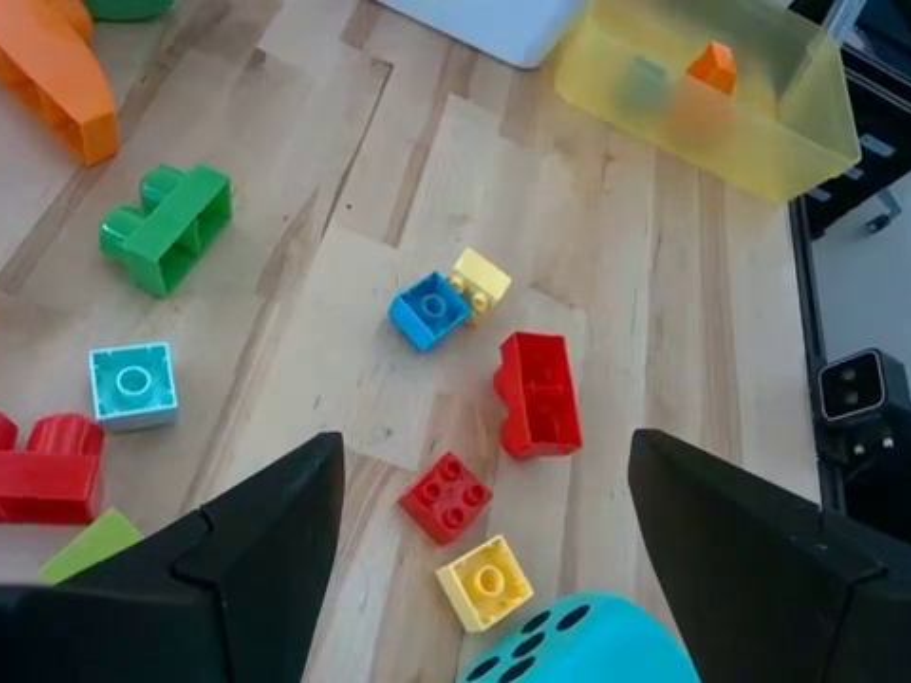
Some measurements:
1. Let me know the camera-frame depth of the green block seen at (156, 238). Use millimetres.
287 mm.
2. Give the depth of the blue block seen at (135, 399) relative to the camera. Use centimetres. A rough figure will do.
26 cm.
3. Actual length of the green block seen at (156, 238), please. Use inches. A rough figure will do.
3 in.
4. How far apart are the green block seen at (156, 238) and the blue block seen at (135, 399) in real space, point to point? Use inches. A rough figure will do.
3 in.
